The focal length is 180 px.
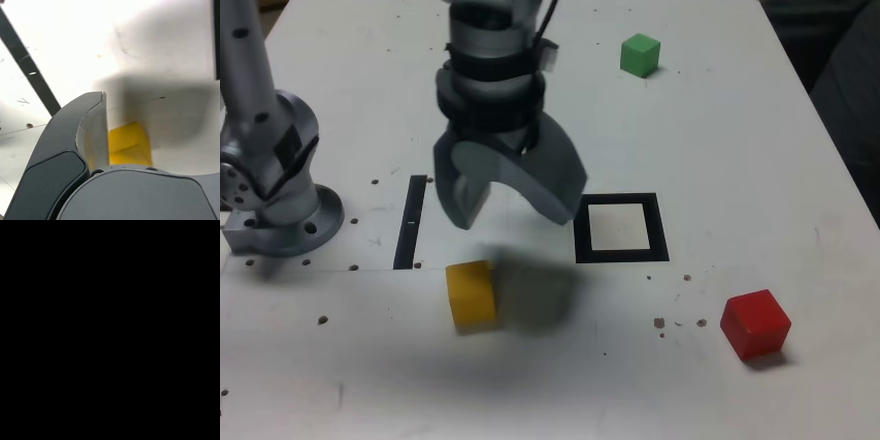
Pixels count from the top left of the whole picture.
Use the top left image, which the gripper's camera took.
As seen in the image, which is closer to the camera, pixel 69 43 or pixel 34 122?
pixel 69 43

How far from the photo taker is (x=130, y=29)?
0.160 meters

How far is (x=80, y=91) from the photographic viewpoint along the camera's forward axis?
201 millimetres

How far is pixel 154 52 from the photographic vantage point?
0.170 meters

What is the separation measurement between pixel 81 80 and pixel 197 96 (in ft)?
0.411

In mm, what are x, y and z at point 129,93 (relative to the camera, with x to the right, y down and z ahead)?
(22, -18, 197)

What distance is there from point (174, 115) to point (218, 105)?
0.150 feet

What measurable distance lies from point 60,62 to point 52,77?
2.1 centimetres

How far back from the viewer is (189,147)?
9.22 inches

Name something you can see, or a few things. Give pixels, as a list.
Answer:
- darker rounded panel [53, 182]

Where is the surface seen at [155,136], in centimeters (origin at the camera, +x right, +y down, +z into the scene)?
(5.7, 3.3, 22.9)

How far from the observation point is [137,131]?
0.671ft

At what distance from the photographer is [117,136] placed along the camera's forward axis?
8.34 inches

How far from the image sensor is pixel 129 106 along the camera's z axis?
0.207 meters

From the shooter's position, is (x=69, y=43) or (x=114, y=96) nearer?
(x=69, y=43)

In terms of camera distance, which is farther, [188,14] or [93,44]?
[93,44]

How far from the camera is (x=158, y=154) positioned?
9.73 inches
